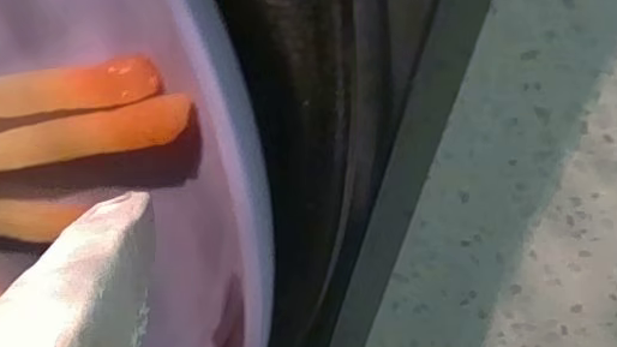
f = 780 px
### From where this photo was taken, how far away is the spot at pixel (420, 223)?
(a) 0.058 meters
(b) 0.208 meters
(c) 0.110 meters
b

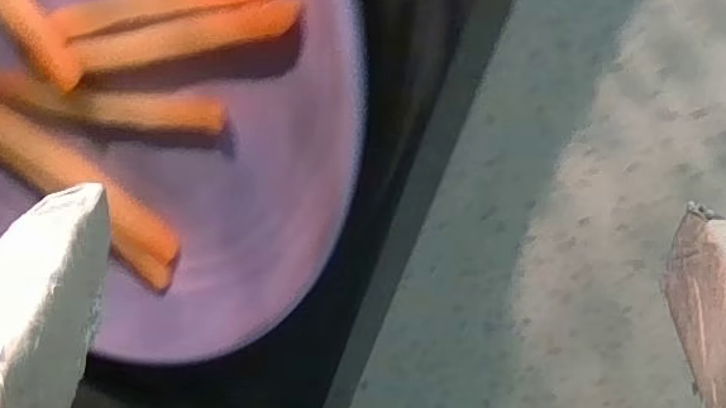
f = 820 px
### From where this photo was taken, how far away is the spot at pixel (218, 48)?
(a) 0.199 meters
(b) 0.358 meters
a

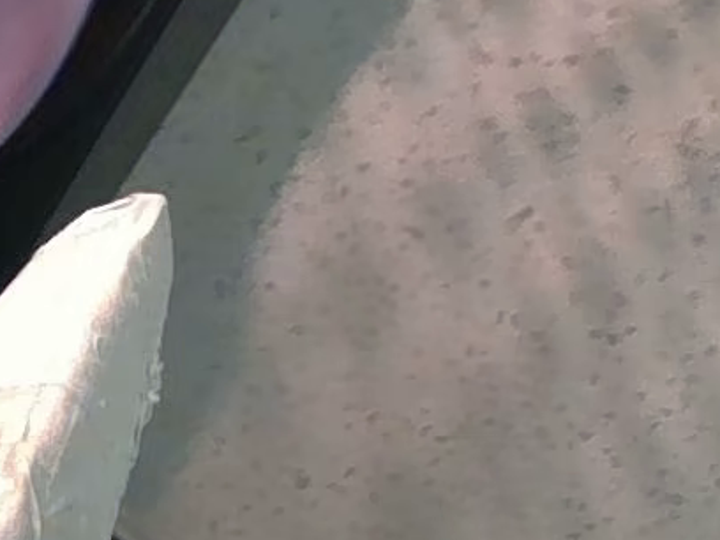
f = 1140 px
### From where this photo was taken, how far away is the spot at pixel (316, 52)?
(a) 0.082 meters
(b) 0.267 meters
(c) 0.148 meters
b

